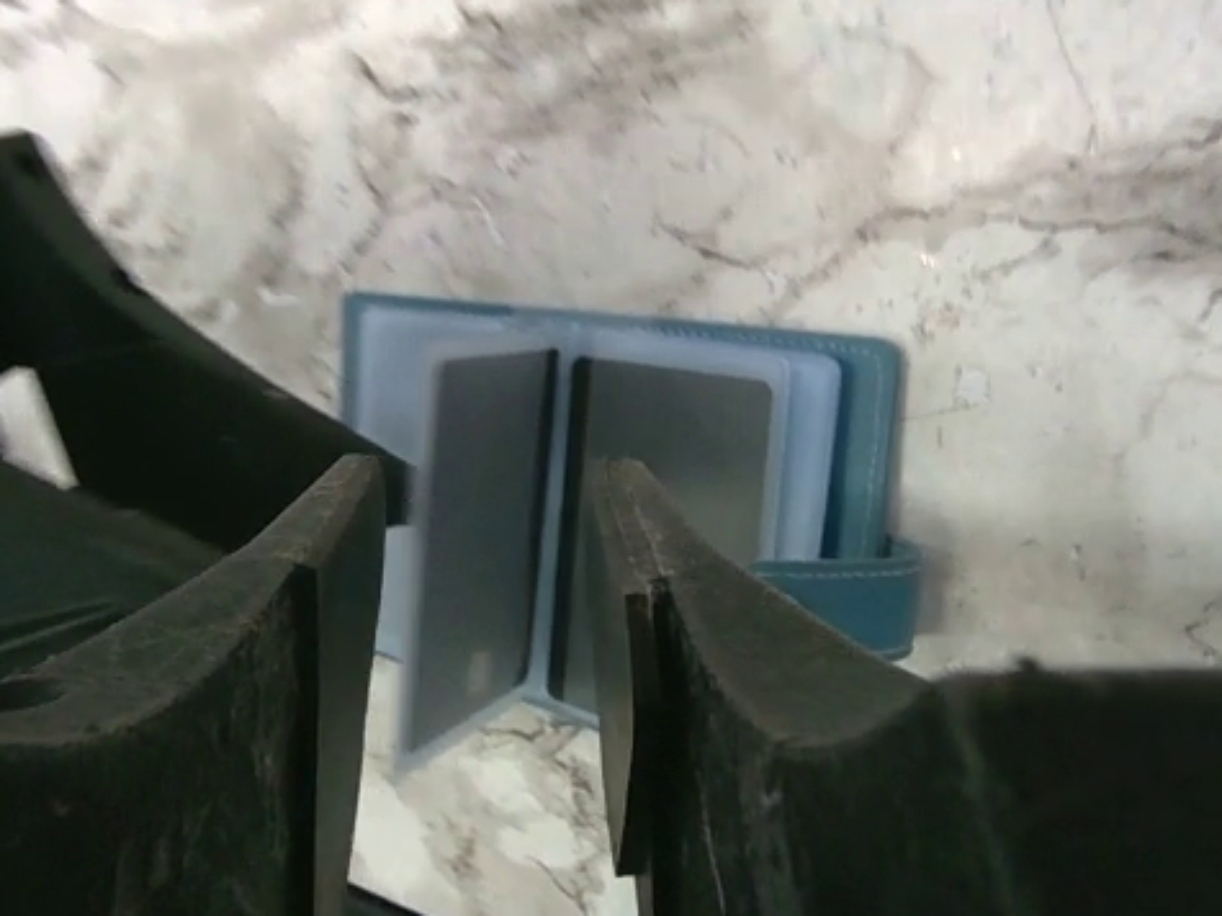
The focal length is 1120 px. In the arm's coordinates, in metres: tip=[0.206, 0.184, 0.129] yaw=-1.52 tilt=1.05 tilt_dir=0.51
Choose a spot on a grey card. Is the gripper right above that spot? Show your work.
Grey card: at (482, 544)
Spot straight below the gripper: (808, 435)
Gap right in the image ≈ -0.069 m
Gap up in the image ≈ -0.027 m
Image right, in the arm's axes = (cos(yaw), sin(yaw)) = (cos(-1.52), sin(-1.52)) = (0.051, -0.999)
Image up, in the arm's axes = (-sin(yaw), cos(yaw)) = (0.999, 0.051)
Move = gap right × image right + gap up × image up = -0.069 × (0.051, -0.999) + (-0.027) × (0.999, 0.051) = (-0.030, 0.068) m
New position = tip + move = (0.206, 0.184) + (-0.030, 0.068) = (0.176, 0.252) m
Distance to move = √((-0.030)² + 0.068²) = 0.074 m
Lined up (within 0.02 m)? 0.074 ≥ 0.02, so no
